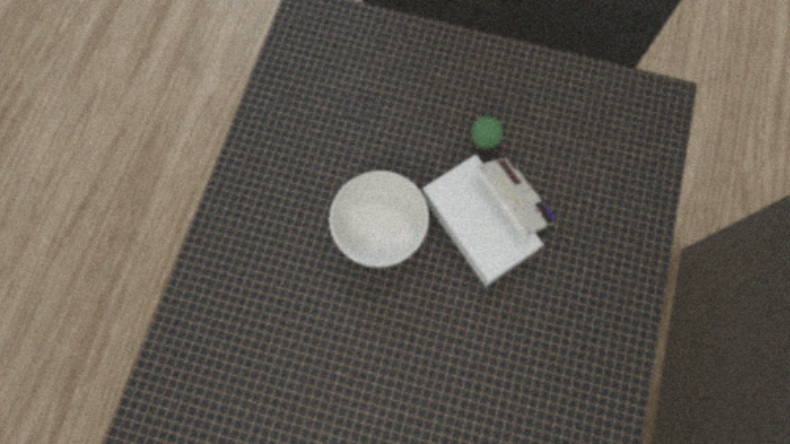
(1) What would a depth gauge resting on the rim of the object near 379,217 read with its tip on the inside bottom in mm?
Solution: 42 millimetres
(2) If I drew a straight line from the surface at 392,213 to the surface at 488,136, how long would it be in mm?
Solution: 151 millimetres
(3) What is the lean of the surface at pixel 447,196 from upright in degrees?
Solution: 90°
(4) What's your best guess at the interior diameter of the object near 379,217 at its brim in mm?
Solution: 109 millimetres
